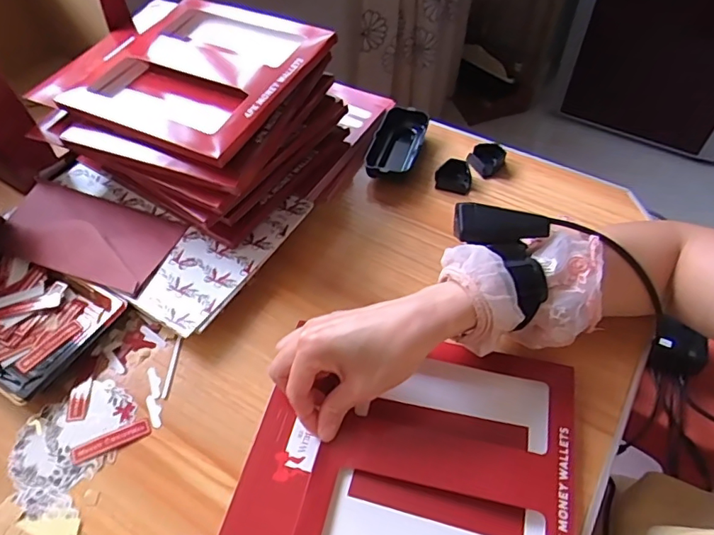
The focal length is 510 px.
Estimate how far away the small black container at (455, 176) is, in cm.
56.2
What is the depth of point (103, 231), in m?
0.489
